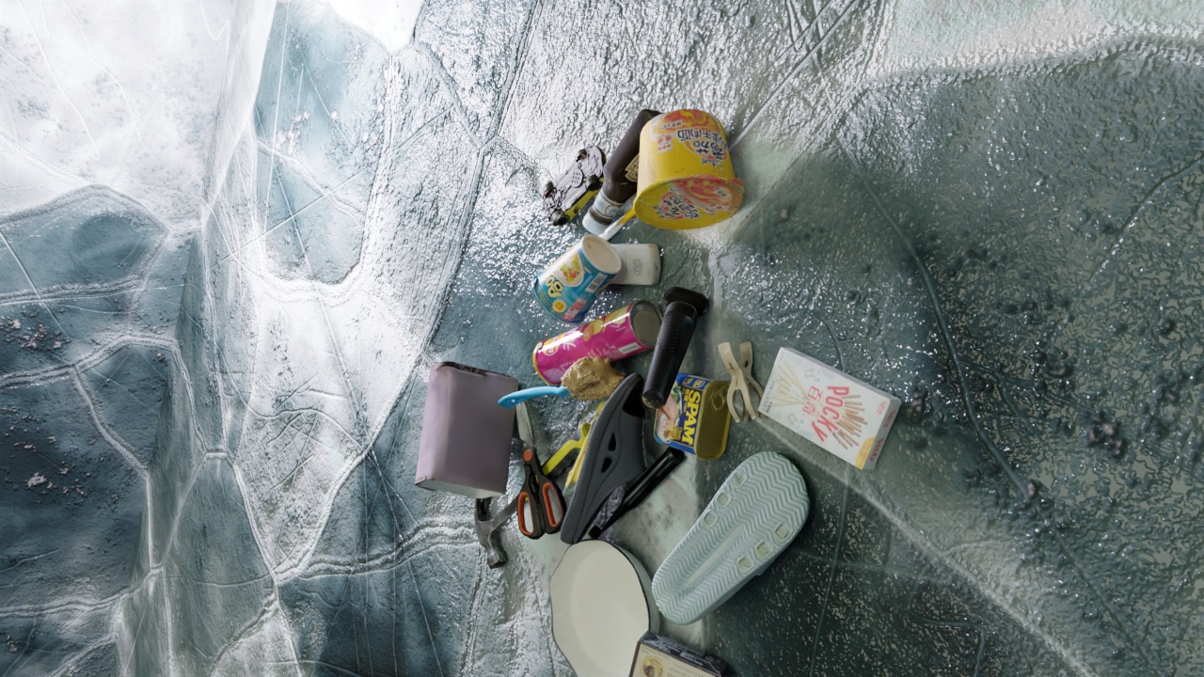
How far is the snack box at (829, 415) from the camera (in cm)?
98.9
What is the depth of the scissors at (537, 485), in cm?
131.8
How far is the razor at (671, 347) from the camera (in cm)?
111.5
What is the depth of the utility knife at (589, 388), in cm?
125.0
